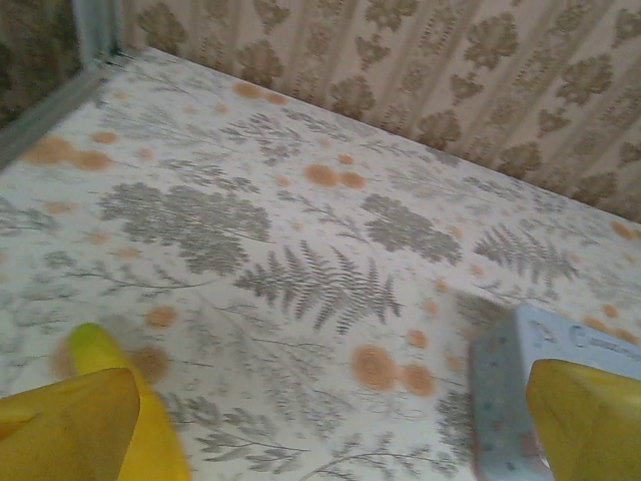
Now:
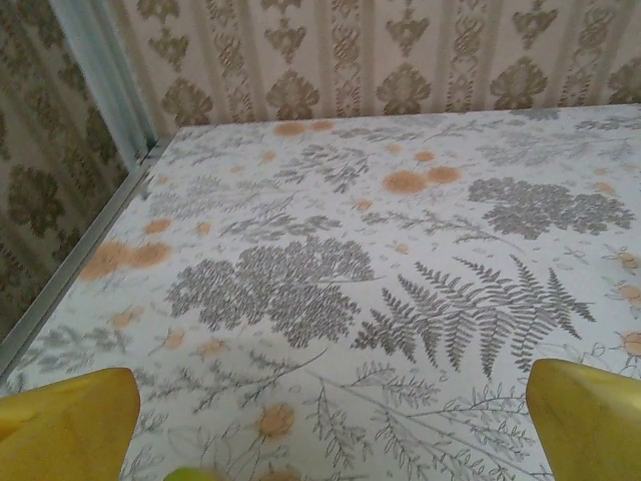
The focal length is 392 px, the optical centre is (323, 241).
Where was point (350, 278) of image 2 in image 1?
[250, 235]
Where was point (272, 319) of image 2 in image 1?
[181, 246]
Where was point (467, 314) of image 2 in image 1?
[321, 287]
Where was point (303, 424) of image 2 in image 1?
[180, 324]
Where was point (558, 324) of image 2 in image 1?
[376, 312]
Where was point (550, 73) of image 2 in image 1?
[464, 130]
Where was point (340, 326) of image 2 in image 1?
[230, 267]
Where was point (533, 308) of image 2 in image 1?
[366, 297]
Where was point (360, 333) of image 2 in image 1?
[242, 276]
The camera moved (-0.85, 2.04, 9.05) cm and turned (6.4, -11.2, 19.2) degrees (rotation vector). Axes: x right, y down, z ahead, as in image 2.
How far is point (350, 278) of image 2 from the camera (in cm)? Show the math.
Match in image 1: (250, 235)
Lens distortion: small
With the camera's turn undone = (250, 235) rotated by (-6.4, 11.2, -19.2) degrees = (335, 289)
Shift in x = 335 - 350 = -15 px
Pixels from centre = 335 - 323 = 12 px
Depth = (focal length * move right - pixels from centre * move ahead) / shift = (392 * (-0.85) - 12 * 9.05) / (-15) = (-333.2 - 108.6) / (-15) = -441.8 / (-15) = 29.5 cm
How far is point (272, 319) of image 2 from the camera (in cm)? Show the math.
Match in image 1: (181, 246)
Lens distortion: small
With the camera's turn undone = (181, 246) rotated by (-6.4, 11.2, -19.2) degrees = (277, 321)
Shift in x = 277 - 272 = 5 px, too small to triangulate
Estimated depth: about 27.1 cm
